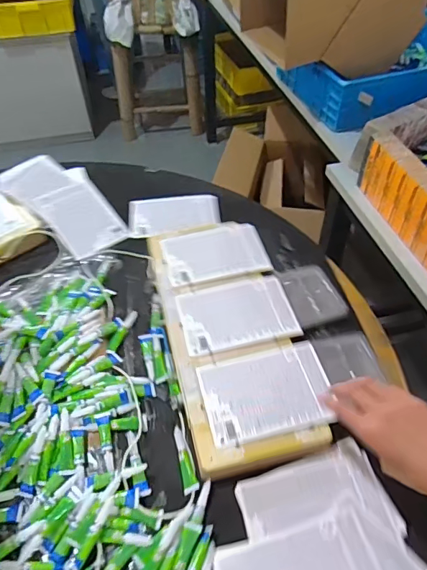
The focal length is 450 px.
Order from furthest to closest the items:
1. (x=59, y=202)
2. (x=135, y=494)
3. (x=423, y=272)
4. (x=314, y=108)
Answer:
1. (x=314, y=108)
2. (x=59, y=202)
3. (x=423, y=272)
4. (x=135, y=494)

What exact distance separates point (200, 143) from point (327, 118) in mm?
1505

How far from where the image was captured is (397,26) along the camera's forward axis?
103.0cm

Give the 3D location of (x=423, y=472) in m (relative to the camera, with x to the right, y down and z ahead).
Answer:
(0.193, 0.172, 0.410)

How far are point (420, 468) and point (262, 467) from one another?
0.644 feet

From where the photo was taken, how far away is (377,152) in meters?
0.85

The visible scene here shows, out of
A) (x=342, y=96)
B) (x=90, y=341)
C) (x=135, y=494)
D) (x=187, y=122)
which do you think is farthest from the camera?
(x=187, y=122)

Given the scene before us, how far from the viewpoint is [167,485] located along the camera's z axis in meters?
0.55

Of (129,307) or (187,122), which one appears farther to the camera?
(187,122)

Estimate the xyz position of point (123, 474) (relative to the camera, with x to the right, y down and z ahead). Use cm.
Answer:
(-10.9, 22.8, 53.7)

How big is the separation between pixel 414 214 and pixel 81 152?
2.16m

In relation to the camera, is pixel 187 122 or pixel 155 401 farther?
pixel 187 122

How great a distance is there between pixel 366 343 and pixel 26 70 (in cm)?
222.6

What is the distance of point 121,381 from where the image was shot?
63.2 centimetres

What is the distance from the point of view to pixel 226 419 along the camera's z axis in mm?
565

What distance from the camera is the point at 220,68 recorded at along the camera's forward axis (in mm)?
2451

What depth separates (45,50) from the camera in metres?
2.16

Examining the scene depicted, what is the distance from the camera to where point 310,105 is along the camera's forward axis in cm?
115.8

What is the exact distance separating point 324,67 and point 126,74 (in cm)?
150.8

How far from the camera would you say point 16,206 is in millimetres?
841

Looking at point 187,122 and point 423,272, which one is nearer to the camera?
point 423,272

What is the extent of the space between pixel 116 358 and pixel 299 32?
786 mm

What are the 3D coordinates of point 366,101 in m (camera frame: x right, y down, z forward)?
(0.360, -0.433, 1.053)
